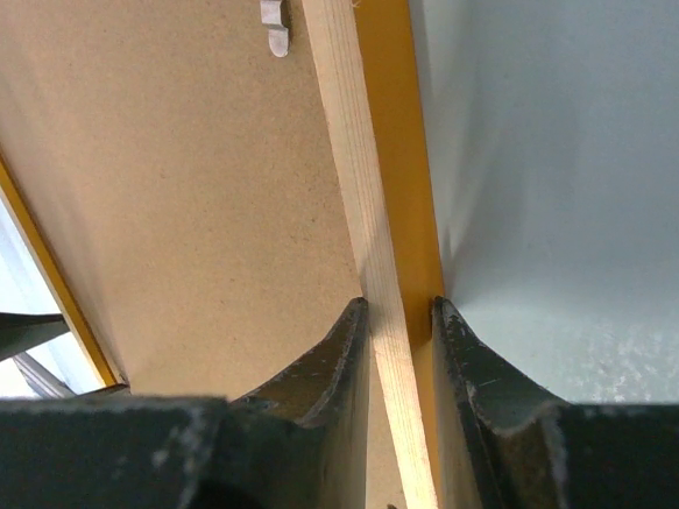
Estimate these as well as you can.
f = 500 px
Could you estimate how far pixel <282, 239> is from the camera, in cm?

About 18.1 centimeters.

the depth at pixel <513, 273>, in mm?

Pixel <513, 273> sits about 126 millimeters away.

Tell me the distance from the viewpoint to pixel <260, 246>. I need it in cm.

About 19.2 centimeters.

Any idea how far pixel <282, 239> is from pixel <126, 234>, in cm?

Just about 13.0 centimeters.

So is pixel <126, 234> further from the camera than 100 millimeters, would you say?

yes

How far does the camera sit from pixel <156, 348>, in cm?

Somewhere near 32.6 centimeters.

